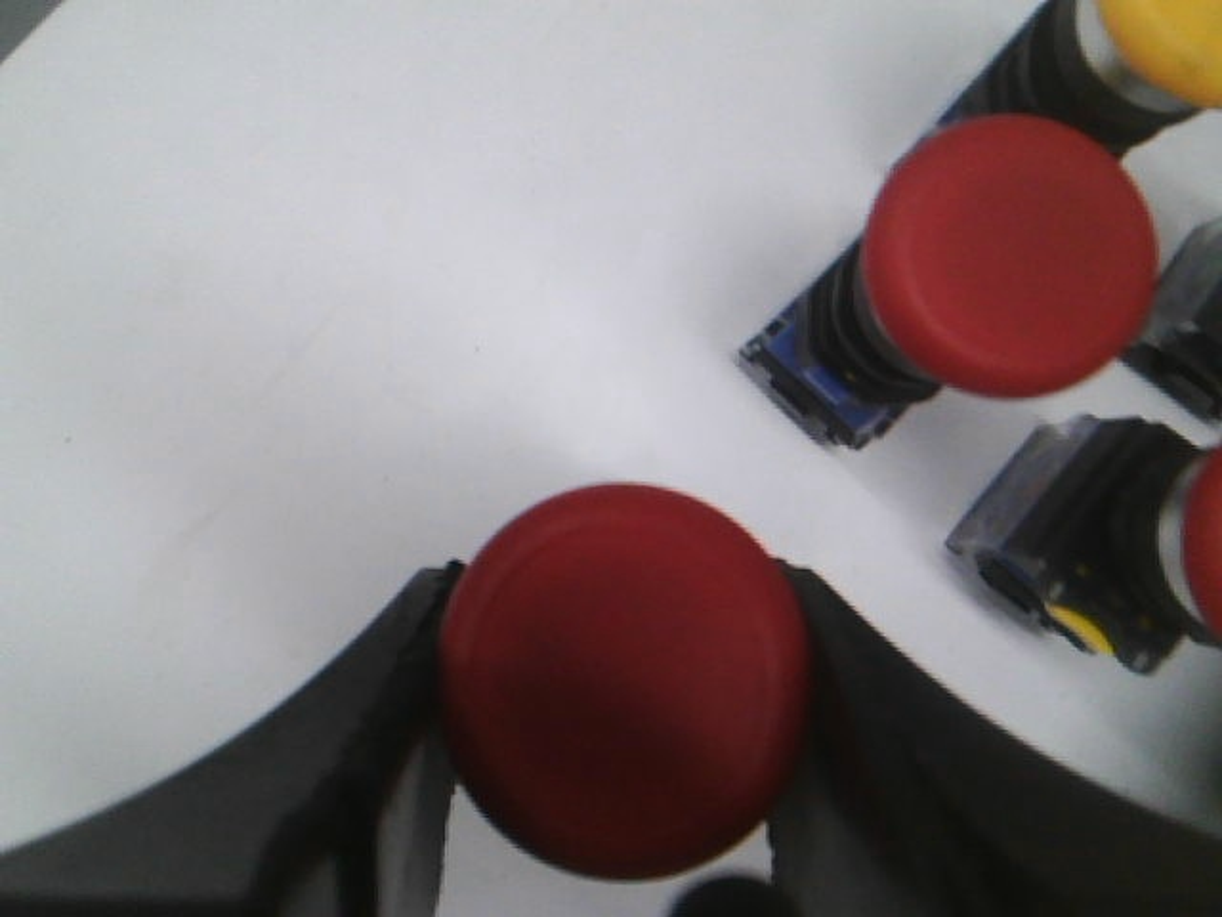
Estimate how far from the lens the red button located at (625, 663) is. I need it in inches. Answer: 3.9 in
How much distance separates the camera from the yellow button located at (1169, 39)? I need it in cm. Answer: 12.6 cm
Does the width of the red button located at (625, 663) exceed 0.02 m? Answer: yes
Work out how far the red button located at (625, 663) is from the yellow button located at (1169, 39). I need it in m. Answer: 0.109 m
